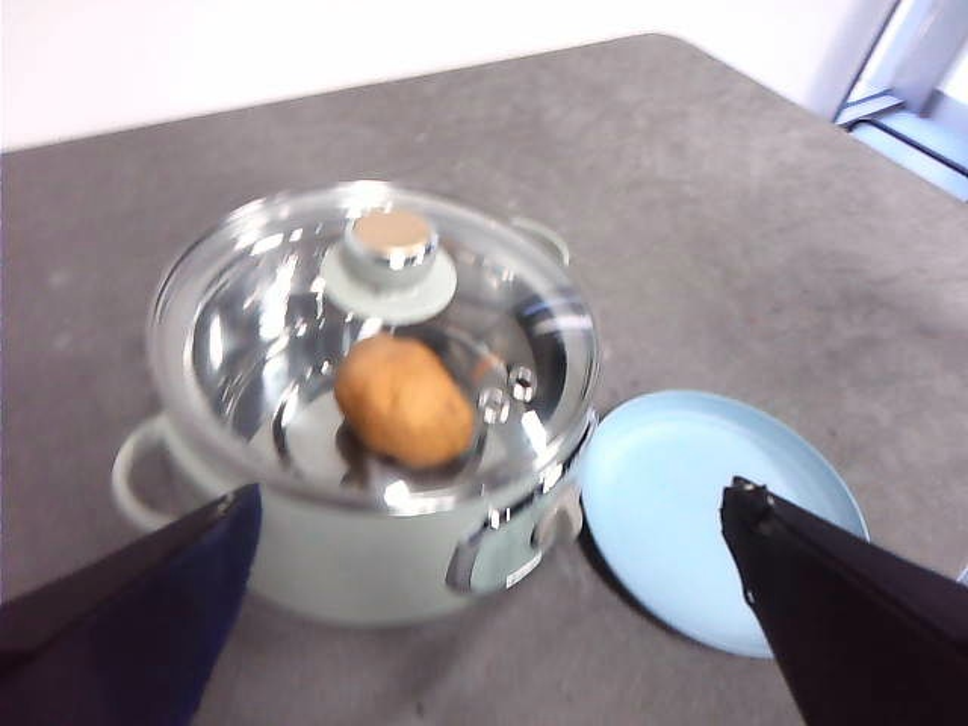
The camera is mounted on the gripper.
Q1. Which one is the hand closer to, the plate seen at (663, 454) or the lid seen at (300, 276)?
A1. lid

Q2. The potato seen at (401, 401) closer than 500 mm to the fingertips? True or false?
A2. True

